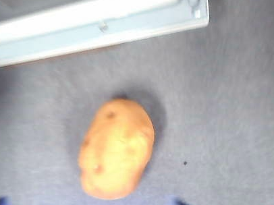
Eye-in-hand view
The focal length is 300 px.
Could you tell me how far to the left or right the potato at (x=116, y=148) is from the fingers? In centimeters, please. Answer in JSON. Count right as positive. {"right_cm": 2}
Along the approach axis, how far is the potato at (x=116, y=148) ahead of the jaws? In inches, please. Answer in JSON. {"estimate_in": 5}
